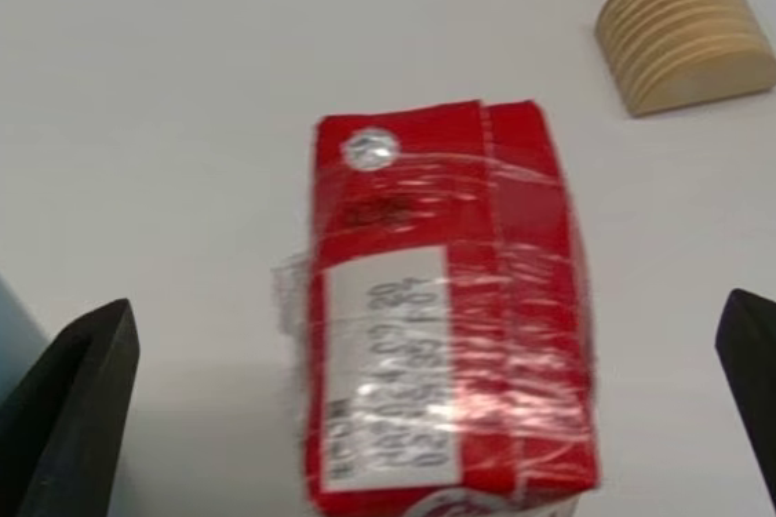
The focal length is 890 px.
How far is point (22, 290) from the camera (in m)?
0.20
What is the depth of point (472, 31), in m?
0.23
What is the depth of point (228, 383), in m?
0.19
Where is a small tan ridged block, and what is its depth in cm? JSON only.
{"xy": [680, 33], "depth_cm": 20.9}
